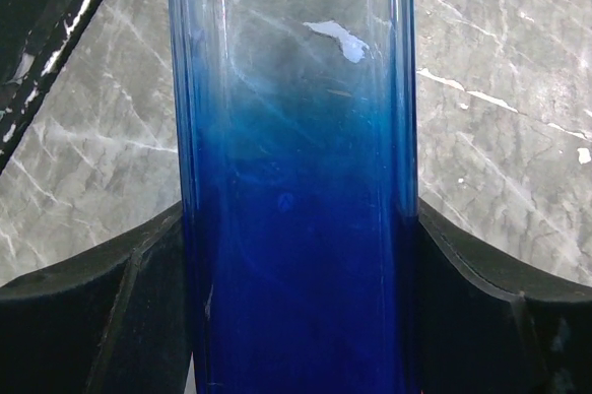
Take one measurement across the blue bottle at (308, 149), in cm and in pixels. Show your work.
Physical size: about 5.7 cm
Edge pixels: (180, 153), (415, 146)
Size in the image = sqrt((415 - 180)^2 + (153 - 146)^2) = 235 px
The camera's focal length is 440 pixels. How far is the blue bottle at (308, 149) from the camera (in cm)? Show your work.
Depth = focal length * physical size / size in the image = 440 * 5.7 / 235 = 10.7 cm
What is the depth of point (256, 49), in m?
0.102
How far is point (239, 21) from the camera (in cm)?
10.2
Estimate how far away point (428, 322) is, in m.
0.101
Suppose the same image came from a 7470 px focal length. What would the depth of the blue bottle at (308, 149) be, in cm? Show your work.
Depth = focal length * physical size / size in the image = 7470 * 5.7 / 235 = 181.2 cm
